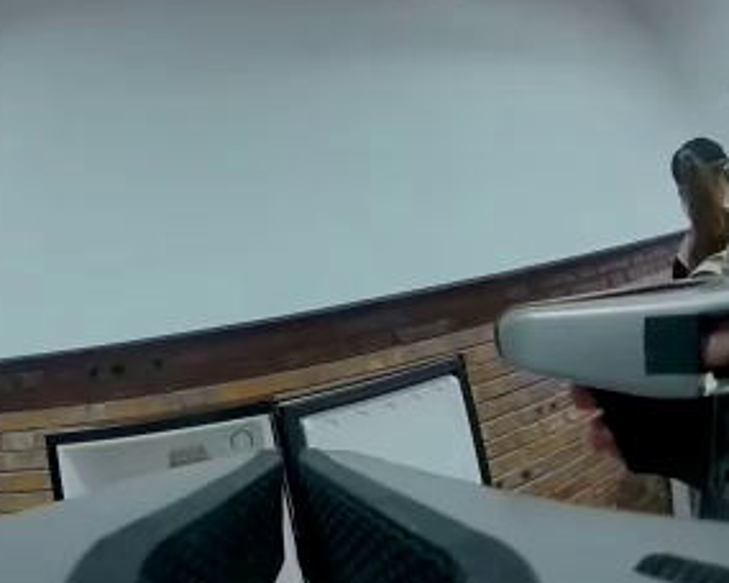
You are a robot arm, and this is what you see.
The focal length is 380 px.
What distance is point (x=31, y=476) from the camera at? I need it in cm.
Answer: 76.0 cm
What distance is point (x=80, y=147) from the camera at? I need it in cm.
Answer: 87.8 cm
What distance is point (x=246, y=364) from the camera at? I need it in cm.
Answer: 100.9 cm
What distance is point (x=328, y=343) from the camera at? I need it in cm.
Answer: 108.6 cm
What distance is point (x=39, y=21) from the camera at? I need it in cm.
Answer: 92.1 cm
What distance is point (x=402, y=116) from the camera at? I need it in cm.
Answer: 120.8 cm
